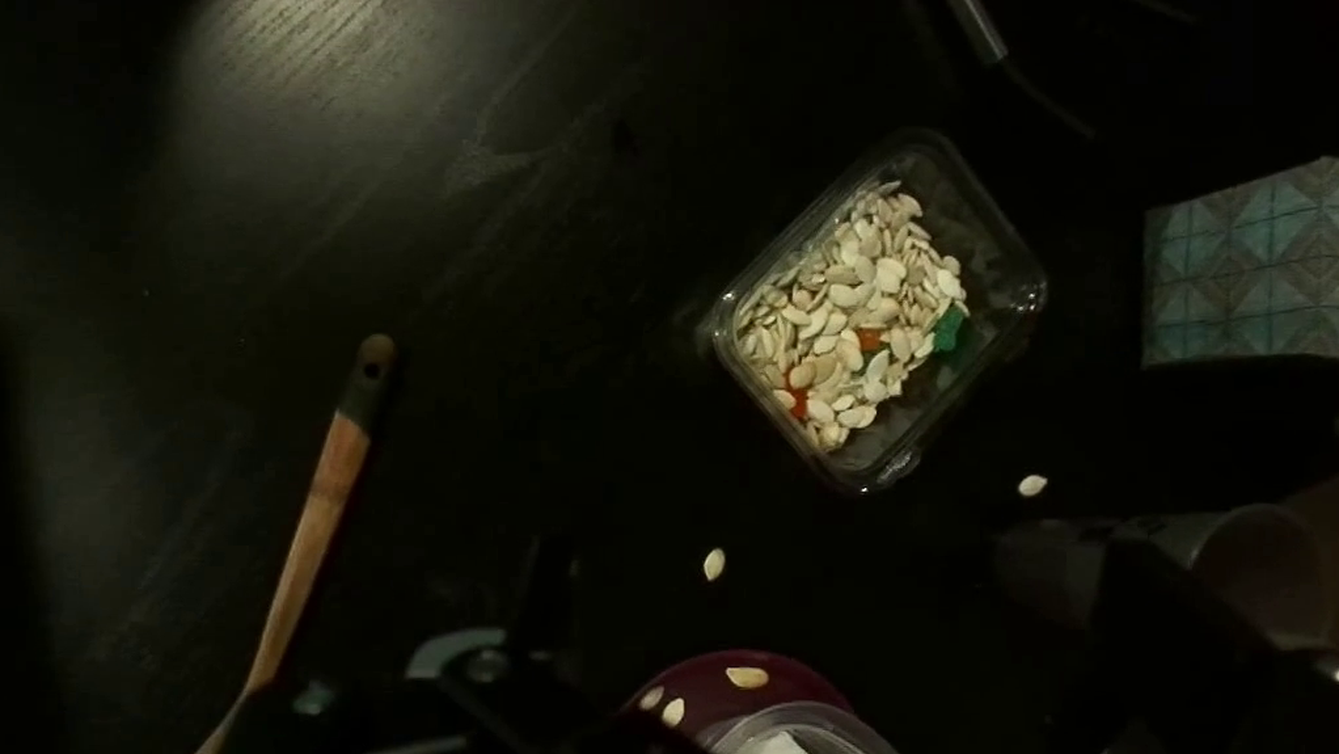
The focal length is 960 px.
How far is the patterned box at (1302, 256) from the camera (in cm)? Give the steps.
True size ≈ 10.6 cm
Edges: (1302, 166), (1304, 353)
Size in the image = √((1304 - 1302)² + (353 - 166)²) = 187 px
Depth = focal length × true size / size in the image = 960 × 10.6 / 187 = 54.4 cm
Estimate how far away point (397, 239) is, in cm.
52.0
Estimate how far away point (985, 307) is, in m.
0.576
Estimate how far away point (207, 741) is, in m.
0.498
